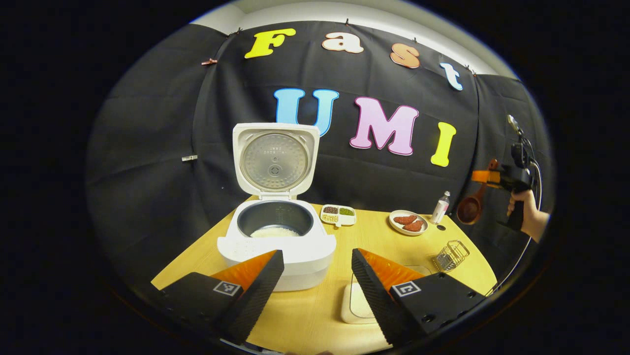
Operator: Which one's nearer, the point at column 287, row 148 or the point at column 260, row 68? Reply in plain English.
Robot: The point at column 287, row 148.
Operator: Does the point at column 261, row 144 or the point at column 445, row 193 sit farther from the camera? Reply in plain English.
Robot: The point at column 445, row 193 sits farther back.
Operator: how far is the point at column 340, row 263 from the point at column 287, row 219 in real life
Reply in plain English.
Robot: Roughly 233 millimetres in a straight line.
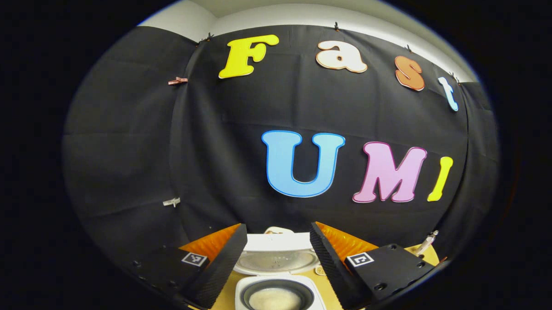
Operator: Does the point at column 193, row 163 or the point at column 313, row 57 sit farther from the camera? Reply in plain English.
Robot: The point at column 193, row 163 sits farther back.
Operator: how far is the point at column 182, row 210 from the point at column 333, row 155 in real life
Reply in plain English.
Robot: Roughly 834 millimetres in a straight line.
